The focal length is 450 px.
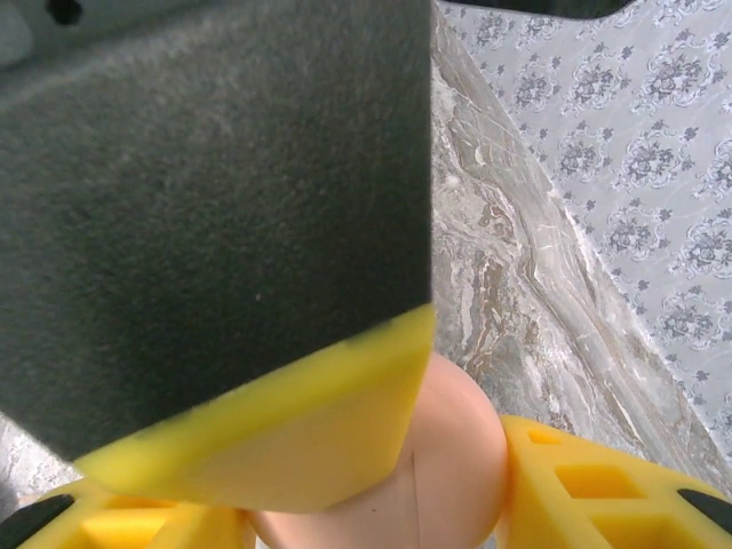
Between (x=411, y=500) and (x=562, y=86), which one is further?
(x=562, y=86)

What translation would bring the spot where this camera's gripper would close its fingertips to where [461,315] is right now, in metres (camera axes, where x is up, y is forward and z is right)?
(-0.001, 0.313, 0.084)

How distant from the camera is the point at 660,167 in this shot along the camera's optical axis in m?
0.491

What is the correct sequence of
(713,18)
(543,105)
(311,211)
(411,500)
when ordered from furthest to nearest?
1. (543,105)
2. (713,18)
3. (411,500)
4. (311,211)

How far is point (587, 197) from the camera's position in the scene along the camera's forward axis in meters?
0.565

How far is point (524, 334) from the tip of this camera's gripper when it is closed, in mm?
368

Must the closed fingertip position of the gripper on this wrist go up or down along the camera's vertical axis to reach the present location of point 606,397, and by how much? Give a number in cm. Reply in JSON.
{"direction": "down", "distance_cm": 8.6}

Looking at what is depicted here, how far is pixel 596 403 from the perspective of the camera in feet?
1.407

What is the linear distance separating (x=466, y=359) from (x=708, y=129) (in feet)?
1.143

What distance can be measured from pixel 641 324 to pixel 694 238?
11.1 cm

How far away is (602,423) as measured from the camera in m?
0.419

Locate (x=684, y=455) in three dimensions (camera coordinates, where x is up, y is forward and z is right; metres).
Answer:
(-0.183, 0.447, 0.321)

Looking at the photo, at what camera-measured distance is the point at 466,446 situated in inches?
2.80

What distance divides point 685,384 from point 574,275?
182mm

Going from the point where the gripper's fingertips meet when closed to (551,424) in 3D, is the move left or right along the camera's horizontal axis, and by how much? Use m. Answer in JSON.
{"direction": "right", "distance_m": 0.162}

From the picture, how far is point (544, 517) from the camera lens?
61 millimetres

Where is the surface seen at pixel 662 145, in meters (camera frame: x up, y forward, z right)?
(0.142, 0.485, 0.324)

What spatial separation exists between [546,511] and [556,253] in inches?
19.46

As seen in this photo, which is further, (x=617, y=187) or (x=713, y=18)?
(x=617, y=187)

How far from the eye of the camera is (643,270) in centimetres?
52.7

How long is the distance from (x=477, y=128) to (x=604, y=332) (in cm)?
28.5

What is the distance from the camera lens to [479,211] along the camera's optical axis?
48.7 cm

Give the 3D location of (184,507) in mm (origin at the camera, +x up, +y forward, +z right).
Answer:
(-32, 61, -25)

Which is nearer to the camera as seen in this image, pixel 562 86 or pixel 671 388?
pixel 671 388

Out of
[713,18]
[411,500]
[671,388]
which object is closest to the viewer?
[411,500]

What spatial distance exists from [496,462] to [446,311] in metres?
0.331

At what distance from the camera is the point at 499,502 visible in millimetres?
77
